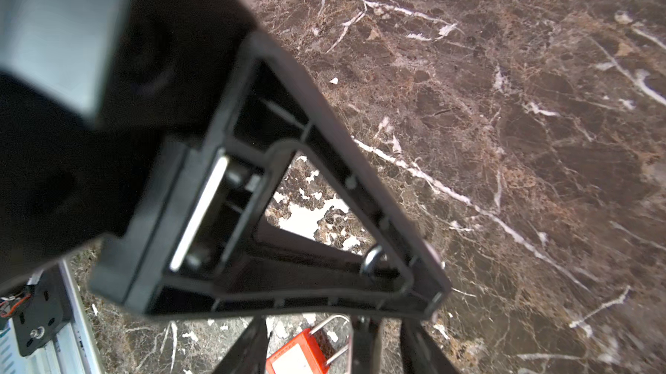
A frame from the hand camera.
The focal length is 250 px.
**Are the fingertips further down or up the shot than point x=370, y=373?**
up

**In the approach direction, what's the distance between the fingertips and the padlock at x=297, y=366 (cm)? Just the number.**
7.1

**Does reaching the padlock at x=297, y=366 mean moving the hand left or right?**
left

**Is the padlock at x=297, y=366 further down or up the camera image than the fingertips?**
down

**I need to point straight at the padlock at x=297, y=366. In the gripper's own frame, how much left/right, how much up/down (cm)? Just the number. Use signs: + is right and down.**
(-2.9, 14.5)

